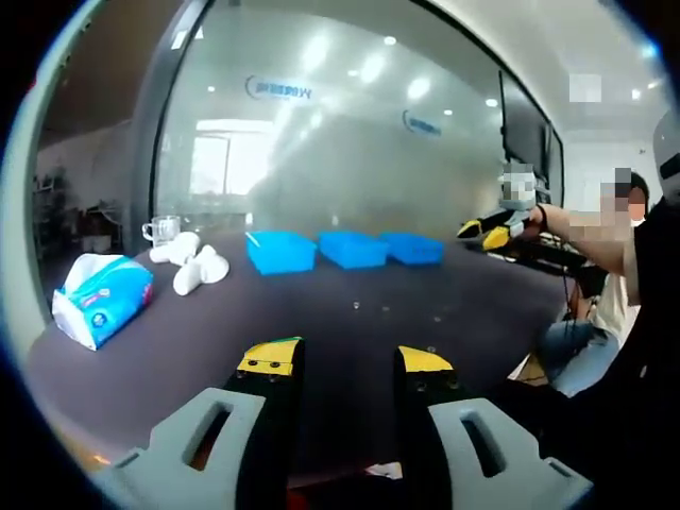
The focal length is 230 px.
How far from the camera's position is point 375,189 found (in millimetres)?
862

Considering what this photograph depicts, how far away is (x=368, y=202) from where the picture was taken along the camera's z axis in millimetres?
860

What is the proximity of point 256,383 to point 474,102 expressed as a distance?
154.8cm

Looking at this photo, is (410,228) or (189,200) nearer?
(189,200)

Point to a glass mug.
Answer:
(160, 228)

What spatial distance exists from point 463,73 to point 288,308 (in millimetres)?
1525

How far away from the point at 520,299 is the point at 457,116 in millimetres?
1052

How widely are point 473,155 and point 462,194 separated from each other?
0.26 metres

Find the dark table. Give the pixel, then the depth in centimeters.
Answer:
(213, 329), 20.4 centimeters

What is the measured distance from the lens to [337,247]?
490mm

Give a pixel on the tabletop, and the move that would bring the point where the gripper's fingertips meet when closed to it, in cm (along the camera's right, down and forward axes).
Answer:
(356, 306), offset (1.6, 3.3, 18.0)

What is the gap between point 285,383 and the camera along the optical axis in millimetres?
69

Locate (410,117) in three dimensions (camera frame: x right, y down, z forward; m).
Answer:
(0.283, -0.569, 0.853)

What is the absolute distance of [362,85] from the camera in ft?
2.41

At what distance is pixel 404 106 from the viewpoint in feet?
2.72

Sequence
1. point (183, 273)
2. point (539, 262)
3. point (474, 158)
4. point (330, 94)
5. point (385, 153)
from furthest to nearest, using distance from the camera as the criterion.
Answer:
point (474, 158)
point (385, 153)
point (330, 94)
point (539, 262)
point (183, 273)

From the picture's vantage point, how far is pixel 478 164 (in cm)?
109.4

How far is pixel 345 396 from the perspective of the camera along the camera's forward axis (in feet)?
0.47

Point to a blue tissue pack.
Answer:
(103, 299)

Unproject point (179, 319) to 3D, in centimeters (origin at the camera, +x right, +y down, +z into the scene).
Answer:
(-20.0, 8.7, 20.5)
